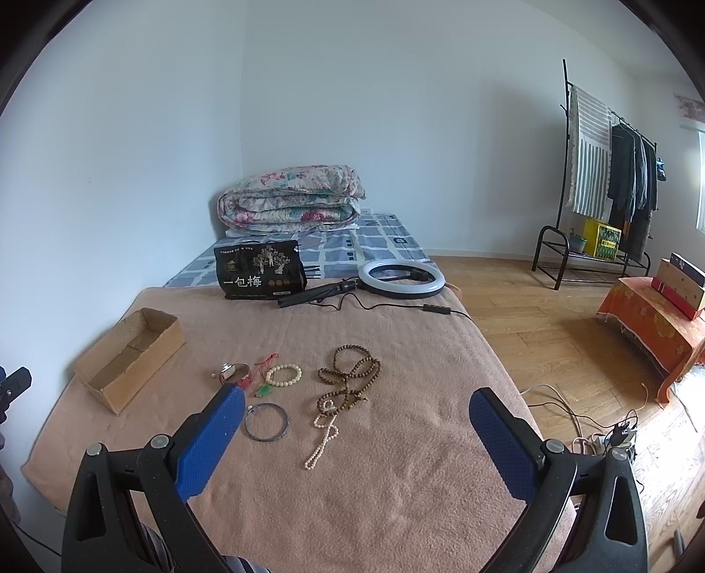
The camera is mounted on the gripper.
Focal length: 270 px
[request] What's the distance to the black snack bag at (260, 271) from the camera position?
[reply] 0.665 m
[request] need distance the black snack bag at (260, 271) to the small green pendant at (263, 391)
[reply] 0.346 m
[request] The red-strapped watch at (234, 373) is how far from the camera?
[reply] 0.462 m
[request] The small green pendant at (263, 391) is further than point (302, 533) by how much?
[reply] 0.196 m
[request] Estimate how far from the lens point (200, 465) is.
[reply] 0.068 m
